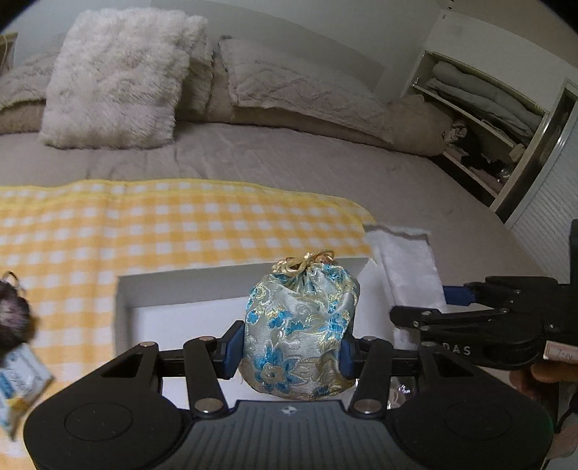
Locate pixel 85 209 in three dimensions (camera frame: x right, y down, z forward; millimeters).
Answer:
(-299, -80, 309)

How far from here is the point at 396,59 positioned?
1.063 meters

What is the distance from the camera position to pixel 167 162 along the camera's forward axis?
0.465 metres

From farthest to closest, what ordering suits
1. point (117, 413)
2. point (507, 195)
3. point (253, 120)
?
point (507, 195), point (253, 120), point (117, 413)

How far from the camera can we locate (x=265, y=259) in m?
0.367

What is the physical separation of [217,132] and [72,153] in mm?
388

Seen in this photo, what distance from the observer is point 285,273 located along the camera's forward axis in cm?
14.2

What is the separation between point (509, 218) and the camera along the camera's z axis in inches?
37.10

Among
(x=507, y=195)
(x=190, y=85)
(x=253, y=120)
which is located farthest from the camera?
(x=507, y=195)

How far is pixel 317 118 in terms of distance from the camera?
79.9 centimetres

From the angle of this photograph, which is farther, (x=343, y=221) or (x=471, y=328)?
(x=343, y=221)

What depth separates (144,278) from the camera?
231 mm

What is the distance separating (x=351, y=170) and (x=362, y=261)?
0.449 m

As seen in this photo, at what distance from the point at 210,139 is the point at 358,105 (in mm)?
593

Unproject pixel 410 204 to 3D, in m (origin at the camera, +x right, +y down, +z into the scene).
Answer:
(0.345, -0.168, 0.695)

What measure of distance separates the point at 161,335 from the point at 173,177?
0.304 m

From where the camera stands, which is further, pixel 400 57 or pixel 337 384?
pixel 400 57

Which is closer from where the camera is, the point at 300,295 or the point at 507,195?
the point at 300,295

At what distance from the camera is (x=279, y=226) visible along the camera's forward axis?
428 millimetres

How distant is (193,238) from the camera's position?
1.144ft

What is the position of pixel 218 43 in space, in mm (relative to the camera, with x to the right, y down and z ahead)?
(-256, -800, 708)

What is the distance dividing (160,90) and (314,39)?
853 mm

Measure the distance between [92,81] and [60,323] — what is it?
49.5 cm
